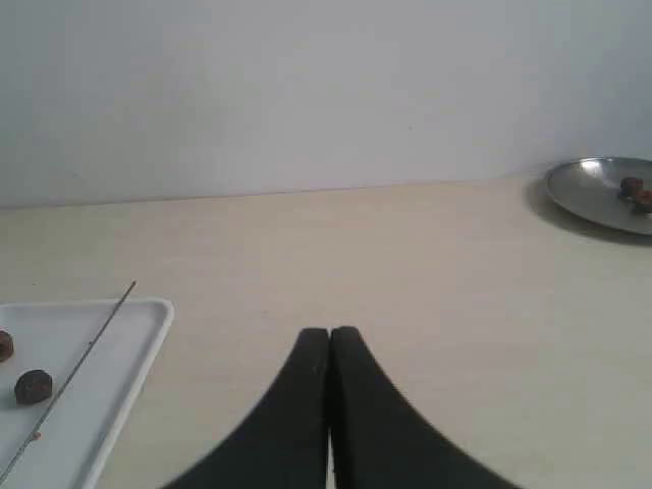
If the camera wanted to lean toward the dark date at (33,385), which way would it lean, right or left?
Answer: left
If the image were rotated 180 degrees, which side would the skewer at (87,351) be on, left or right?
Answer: right
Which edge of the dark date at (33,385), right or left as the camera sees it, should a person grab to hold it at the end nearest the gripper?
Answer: right
